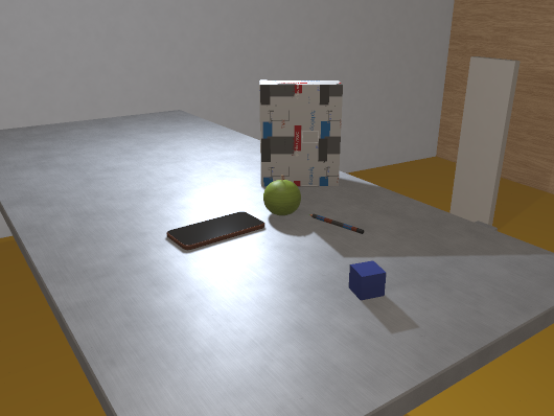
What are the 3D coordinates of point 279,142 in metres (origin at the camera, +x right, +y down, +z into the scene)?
(0.006, -0.131, 1.035)

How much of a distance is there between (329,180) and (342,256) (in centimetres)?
32.3

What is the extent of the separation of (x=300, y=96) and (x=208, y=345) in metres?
0.579

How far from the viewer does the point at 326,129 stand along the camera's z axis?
1.027 metres

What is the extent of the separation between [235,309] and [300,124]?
0.492 metres

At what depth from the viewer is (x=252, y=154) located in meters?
1.302

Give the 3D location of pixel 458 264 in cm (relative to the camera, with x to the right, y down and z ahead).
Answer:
(26.5, 8.3, 74.4)

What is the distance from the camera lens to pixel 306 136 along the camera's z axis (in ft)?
3.385

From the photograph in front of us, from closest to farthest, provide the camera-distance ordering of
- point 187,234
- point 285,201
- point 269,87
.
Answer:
point 187,234, point 285,201, point 269,87

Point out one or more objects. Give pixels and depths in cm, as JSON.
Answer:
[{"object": "phone", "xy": [214, 230], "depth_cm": 84.4}, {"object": "box", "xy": [300, 132], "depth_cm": 102.8}, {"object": "cube", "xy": [367, 280], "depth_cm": 64.8}]

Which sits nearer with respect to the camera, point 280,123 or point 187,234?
point 187,234

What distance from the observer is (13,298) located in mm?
2452

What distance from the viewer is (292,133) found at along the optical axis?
102.9 cm

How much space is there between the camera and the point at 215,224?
2.847 feet

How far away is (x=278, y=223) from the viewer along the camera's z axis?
0.892 metres

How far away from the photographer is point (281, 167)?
3.460ft

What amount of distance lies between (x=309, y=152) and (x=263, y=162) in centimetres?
9.6

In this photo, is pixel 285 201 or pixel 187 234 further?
pixel 285 201
